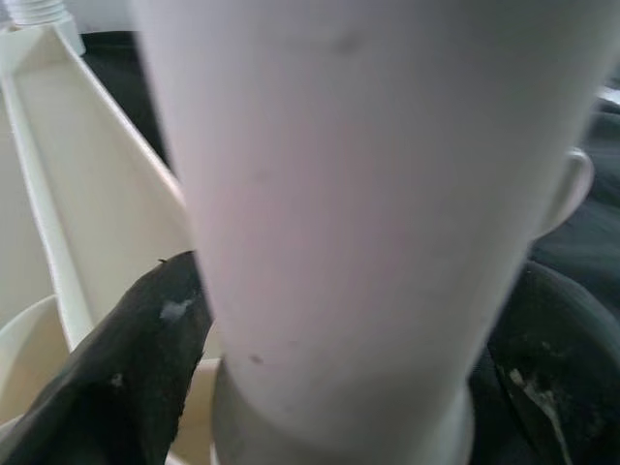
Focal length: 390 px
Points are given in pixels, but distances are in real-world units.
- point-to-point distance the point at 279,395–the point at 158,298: 2.7 cm
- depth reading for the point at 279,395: 6.0 cm
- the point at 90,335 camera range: 6.5 cm
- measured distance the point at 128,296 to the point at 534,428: 7.5 cm
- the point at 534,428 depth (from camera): 6.7 cm
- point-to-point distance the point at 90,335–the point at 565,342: 7.8 cm
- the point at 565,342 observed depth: 6.3 cm
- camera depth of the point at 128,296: 7.1 cm
